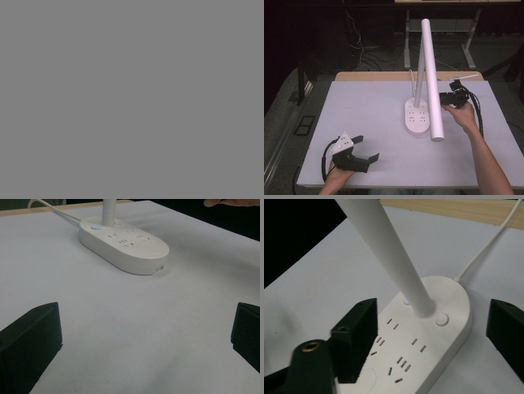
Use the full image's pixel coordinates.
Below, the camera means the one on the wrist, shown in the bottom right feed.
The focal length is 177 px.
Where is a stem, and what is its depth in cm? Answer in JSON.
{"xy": [385, 248], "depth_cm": 12.2}
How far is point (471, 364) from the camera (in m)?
0.18
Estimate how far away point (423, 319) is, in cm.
19.8
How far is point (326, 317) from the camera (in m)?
0.30
